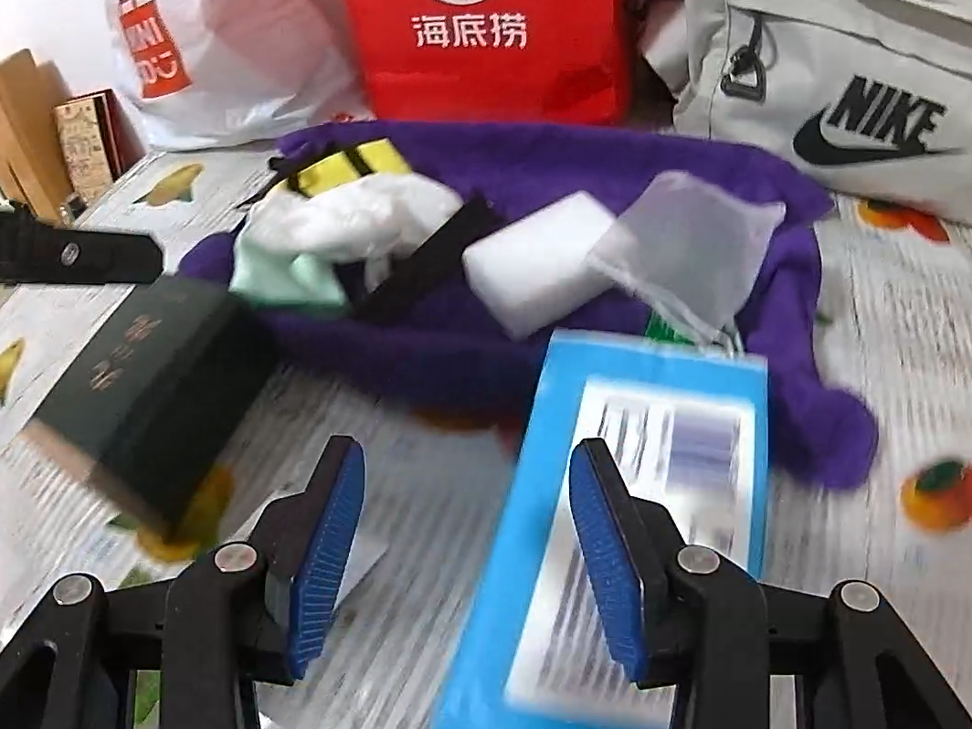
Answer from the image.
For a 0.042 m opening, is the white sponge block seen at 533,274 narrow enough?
No.
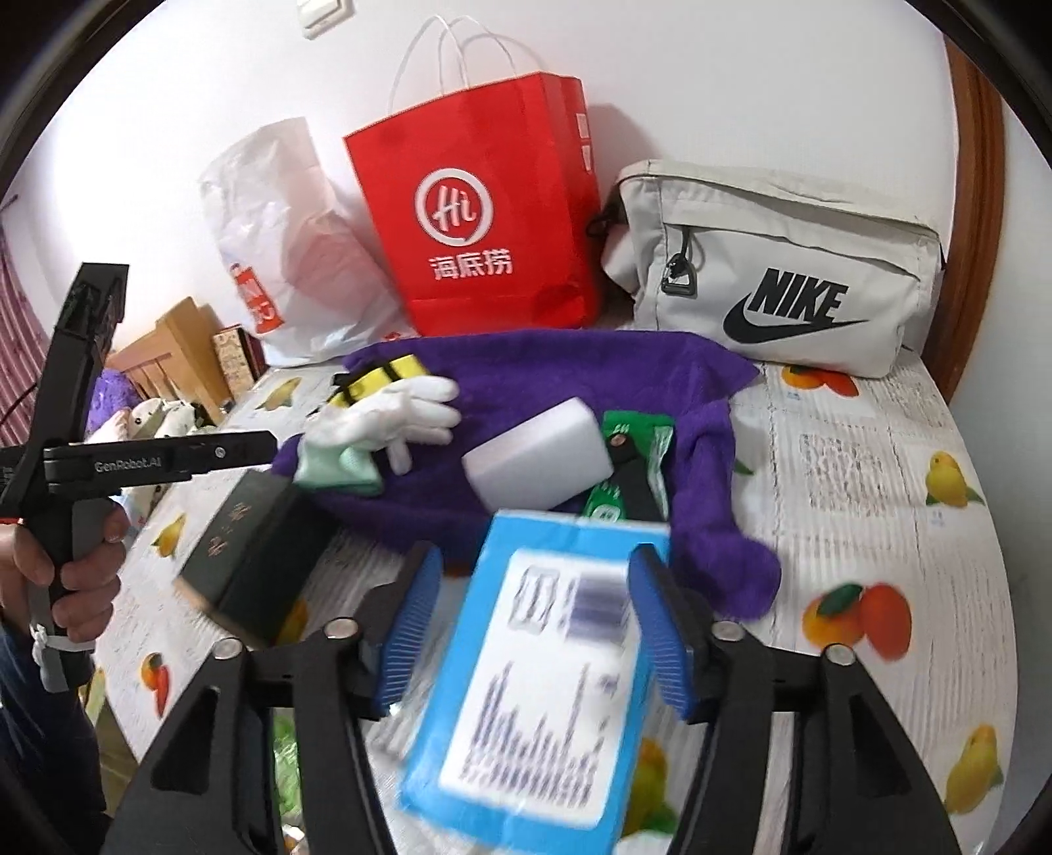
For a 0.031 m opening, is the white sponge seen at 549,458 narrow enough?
No.
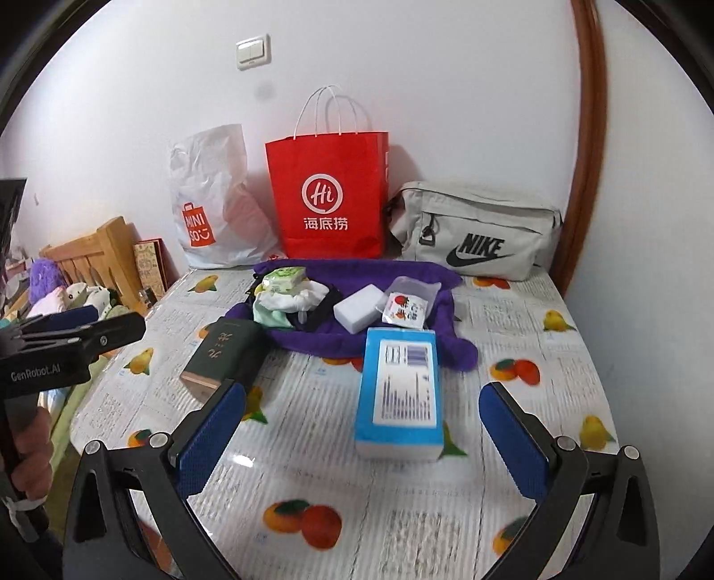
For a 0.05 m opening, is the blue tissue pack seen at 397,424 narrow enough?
No.
